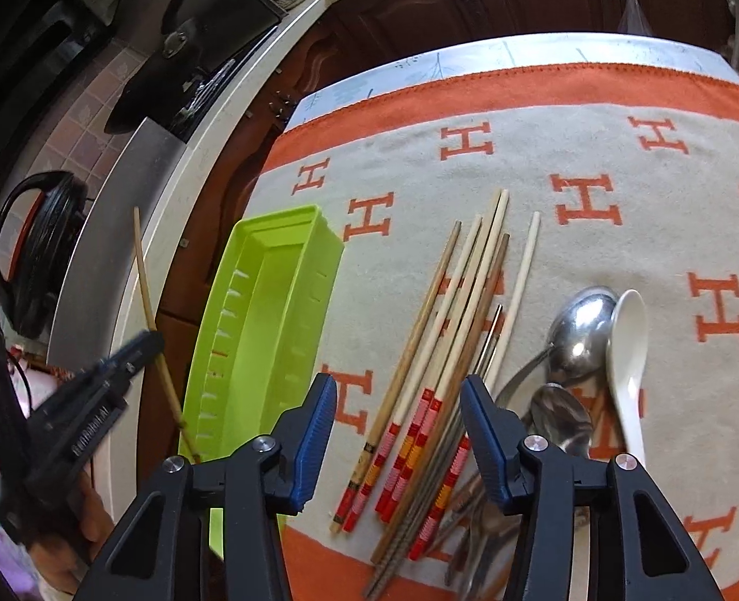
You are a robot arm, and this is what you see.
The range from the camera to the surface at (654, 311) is 129 millimetres.
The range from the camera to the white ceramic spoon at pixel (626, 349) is 122 millimetres.
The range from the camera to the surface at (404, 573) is 151 millimetres.
